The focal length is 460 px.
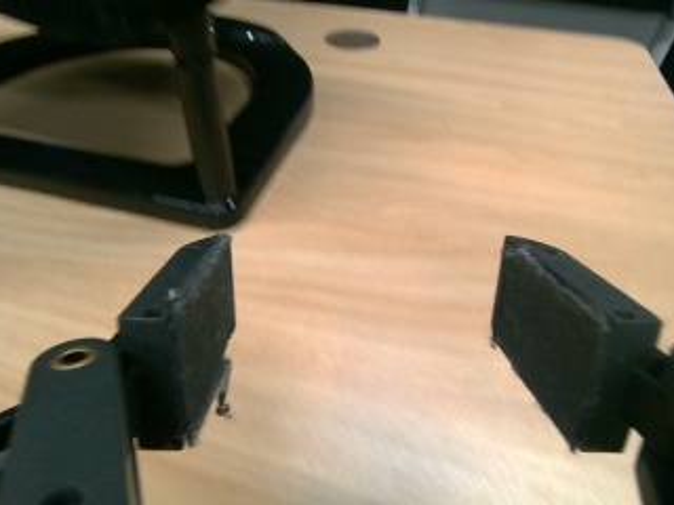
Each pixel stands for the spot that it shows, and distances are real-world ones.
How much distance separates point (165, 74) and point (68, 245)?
18.7 cm

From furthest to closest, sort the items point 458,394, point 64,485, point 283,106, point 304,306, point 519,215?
point 283,106, point 519,215, point 304,306, point 458,394, point 64,485

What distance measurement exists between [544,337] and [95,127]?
0.944ft

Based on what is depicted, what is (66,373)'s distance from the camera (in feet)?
0.207

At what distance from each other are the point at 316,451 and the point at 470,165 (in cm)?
18.3

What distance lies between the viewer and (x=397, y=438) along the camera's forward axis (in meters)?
0.146

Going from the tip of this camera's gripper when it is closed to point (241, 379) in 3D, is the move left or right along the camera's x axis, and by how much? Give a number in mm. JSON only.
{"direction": "left", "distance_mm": 40}

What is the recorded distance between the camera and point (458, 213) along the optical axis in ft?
0.752

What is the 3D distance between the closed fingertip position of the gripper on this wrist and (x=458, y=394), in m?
0.071

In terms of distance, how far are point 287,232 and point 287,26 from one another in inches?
11.46

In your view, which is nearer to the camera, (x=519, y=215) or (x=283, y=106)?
(x=519, y=215)

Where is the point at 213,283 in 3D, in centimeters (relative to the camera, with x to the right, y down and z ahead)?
(-2.4, 0.6, 8.7)

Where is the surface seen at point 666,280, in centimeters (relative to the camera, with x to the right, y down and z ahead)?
(14.3, 1.2, 20.0)

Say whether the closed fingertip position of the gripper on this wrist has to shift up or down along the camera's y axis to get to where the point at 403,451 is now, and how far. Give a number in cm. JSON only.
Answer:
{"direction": "down", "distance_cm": 5.6}

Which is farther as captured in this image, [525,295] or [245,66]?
[245,66]

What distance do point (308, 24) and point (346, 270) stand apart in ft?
1.052

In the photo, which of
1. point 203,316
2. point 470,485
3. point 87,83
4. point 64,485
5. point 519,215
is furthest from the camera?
point 87,83

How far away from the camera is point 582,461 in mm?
142

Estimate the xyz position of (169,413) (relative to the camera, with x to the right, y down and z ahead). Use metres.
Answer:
(-0.027, 0.026, 0.072)

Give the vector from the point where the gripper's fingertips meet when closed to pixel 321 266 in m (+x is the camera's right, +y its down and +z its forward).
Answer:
(-0.013, 0.000, 0.087)

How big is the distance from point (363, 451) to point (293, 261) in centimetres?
8.6

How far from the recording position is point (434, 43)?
0.402 metres

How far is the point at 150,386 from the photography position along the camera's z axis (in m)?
0.071

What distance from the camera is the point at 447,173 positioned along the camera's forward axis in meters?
0.255

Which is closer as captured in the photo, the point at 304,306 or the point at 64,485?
the point at 64,485

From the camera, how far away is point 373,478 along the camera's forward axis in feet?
0.448

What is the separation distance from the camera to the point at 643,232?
0.223m
